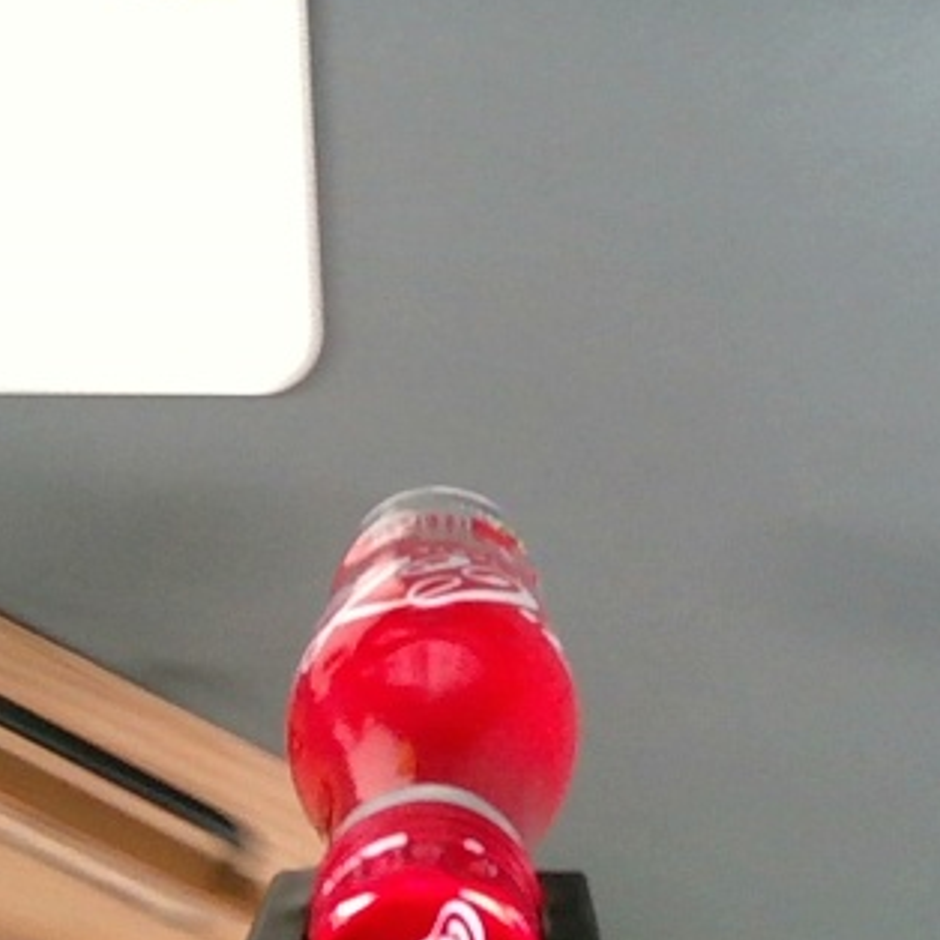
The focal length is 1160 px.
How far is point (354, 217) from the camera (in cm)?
54.9
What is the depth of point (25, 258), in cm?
55.8
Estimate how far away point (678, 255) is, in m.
0.549
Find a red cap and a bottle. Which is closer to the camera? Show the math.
Red cap: at (426, 911), depth ≈ 12.4 cm
Bottle: at (432, 696), depth ≈ 17.5 cm
Depths: 12.4 < 17.5
Closer to the camera: red cap
